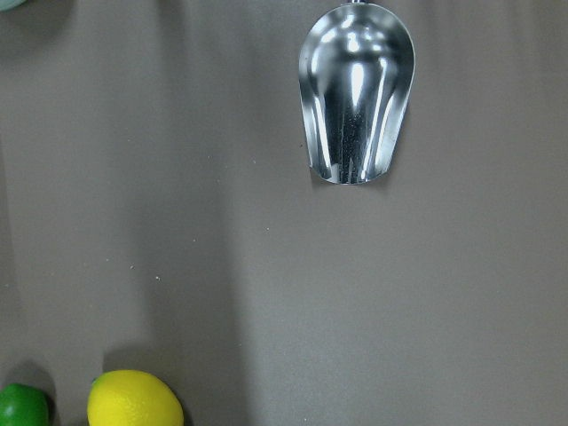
Operator: What's the camera's distance to point (295, 336)?
Robot: 384 millimetres.
Operator: Depth reading at point (489, 33)?
Robot: 369 millimetres.
Operator: Looking at this photo, what's the depth of point (82, 409)?
Robot: 394 millimetres.
Operator: How distant is point (246, 57) from point (205, 61)?
Robot: 38 millimetres.
